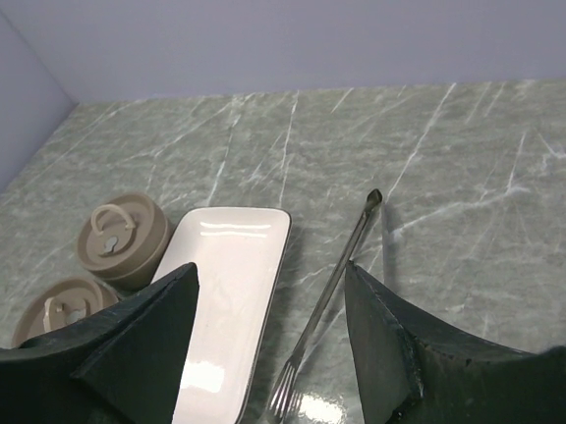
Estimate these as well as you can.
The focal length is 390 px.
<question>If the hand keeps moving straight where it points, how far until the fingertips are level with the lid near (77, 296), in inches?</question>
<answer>roughly 5.1 inches</answer>
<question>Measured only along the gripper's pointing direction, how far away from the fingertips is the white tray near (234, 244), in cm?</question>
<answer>roughly 20.1 centimeters</answer>
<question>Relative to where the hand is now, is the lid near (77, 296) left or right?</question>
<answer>left</answer>
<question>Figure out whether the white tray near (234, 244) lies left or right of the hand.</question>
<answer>left</answer>
